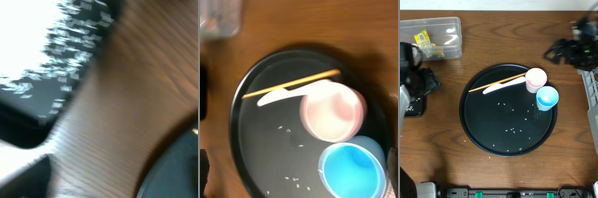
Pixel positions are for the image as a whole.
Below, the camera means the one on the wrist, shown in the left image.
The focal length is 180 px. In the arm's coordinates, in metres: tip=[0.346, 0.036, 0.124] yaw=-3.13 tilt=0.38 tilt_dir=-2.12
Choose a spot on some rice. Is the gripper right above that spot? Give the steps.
Rice: pixel (5, 33)
Where the gripper would land: (99, 111)
Offset right in the image ~ -0.099 m
Offset up in the image ~ 0.089 m
Image right, in the arm's axes = (cos(yaw), sin(yaw)) = (cos(-3.13), sin(-3.13)) = (-1.000, -0.012)
Image up, in the arm's axes = (-sin(yaw), cos(yaw)) = (0.012, -1.000)
Move = offset right * image right + offset up * image up = -0.099 * (-1.000, -0.012) + 0.089 * (0.012, -1.000) = (0.100, -0.088) m
Goal = tip + move = (0.346, 0.036) + (0.100, -0.088) = (0.446, -0.052) m
Length of the move = sqrt(0.100**2 + (-0.088)**2) = 0.133 m
Lined up (within 0.02 m)? 0.133 >= 0.02, so no
